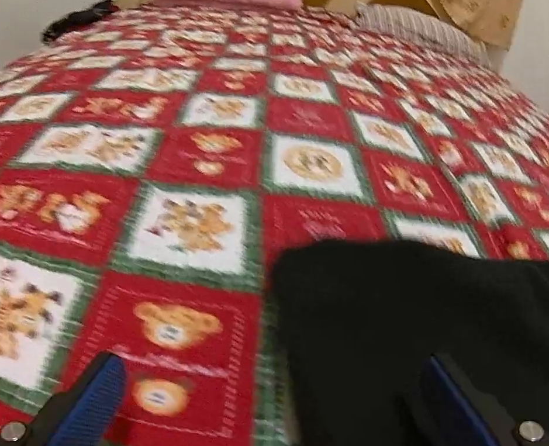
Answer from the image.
> i need the depth for pixel (312, 107)
400 mm.
> Of the striped pillow and pixel (484, 412), which one is farther from the camera?
The striped pillow.
